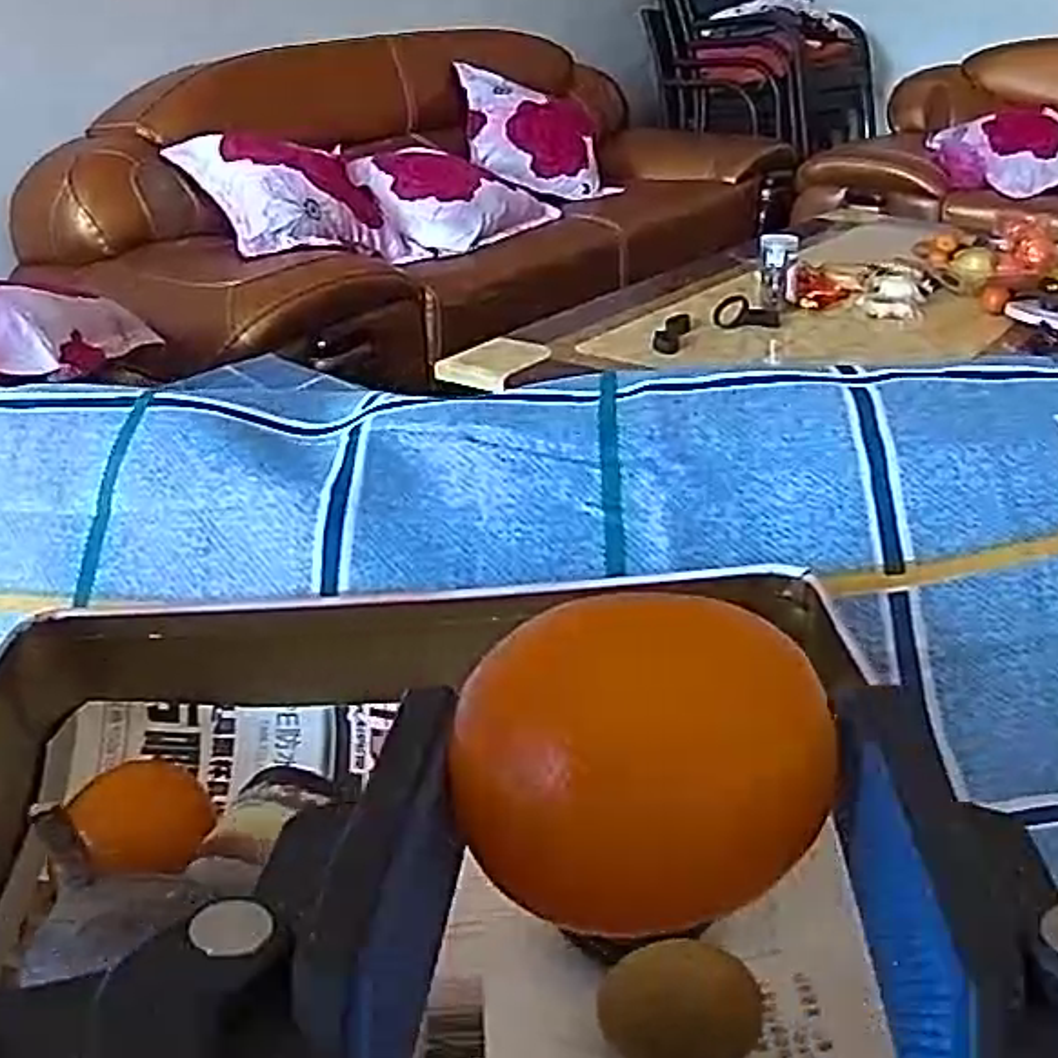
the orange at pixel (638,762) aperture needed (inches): 1.5
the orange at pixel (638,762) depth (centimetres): 10.2
